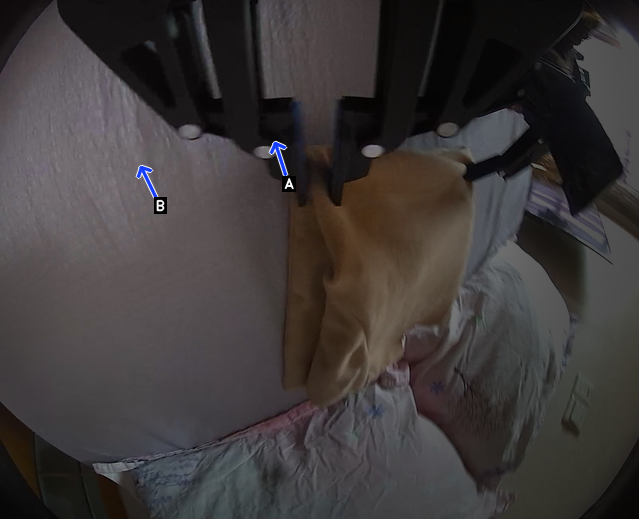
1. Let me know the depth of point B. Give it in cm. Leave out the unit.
9.5
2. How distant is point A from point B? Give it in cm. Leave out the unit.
7.8
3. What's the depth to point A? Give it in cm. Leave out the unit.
7.7
